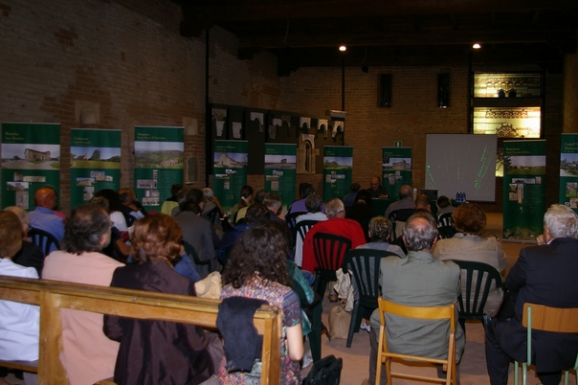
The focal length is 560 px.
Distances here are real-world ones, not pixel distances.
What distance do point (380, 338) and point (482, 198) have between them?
34.8 feet

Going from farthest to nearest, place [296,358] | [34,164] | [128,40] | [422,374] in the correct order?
[128,40] → [34,164] → [422,374] → [296,358]

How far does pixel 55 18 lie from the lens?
809 cm

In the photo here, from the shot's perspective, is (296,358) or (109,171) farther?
(109,171)

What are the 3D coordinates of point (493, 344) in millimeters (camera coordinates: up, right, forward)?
(-923, 1243, 3387)

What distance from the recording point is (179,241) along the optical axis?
291cm

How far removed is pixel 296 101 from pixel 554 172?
7.63 m

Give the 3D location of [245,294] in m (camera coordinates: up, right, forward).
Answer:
(-0.43, -0.18, 2.38)

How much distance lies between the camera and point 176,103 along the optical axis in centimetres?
1136

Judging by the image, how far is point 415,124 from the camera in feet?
53.2

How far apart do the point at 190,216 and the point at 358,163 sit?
11.8m

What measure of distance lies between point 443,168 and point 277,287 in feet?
38.1

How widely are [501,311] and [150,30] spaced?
881 centimetres

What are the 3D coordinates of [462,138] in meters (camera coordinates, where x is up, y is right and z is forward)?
(1.29, 4.15, 13.30)

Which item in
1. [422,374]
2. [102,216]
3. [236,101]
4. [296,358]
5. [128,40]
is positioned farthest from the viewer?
[236,101]

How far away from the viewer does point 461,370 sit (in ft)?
13.4

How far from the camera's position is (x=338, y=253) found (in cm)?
499

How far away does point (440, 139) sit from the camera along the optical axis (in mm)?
13361

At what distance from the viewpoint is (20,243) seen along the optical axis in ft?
10.3

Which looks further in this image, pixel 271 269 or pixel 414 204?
pixel 414 204

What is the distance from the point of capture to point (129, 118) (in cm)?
994

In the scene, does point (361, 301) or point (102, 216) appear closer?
point (102, 216)

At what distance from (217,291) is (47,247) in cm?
266
